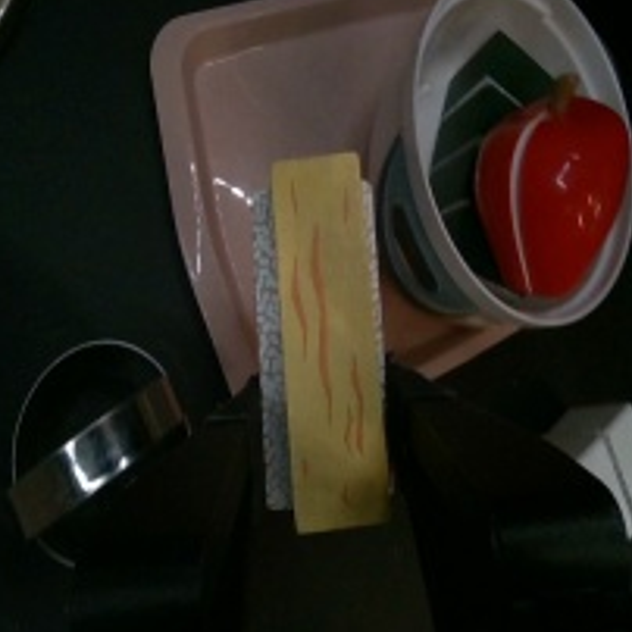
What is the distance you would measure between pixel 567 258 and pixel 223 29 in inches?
6.90

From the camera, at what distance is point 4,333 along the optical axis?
19.8cm

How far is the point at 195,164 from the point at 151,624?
179 mm

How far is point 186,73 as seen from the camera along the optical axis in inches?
9.03

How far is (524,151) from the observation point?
0.197 m

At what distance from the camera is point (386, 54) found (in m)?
0.278

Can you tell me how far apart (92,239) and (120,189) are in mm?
21

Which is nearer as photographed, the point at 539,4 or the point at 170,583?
the point at 170,583

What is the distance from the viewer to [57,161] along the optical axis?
211 millimetres

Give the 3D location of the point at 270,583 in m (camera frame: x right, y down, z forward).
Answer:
(-0.020, 0.090, 0.219)

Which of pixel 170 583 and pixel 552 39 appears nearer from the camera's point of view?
pixel 170 583

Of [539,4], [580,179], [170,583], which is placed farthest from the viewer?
[539,4]

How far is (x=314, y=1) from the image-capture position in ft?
0.842

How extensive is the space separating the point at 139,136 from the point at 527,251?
0.174 m

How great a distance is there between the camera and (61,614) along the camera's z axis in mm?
193

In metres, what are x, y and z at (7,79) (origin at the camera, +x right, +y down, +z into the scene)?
(-0.133, -0.076, 0.209)

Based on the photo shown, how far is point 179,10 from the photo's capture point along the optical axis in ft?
0.780

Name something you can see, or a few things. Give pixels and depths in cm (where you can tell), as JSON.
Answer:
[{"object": "egg sushi", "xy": [330, 320]}, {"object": "metal ring", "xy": [82, 445]}, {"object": "pale pink plate", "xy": [239, 139], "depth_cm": 24.2}]
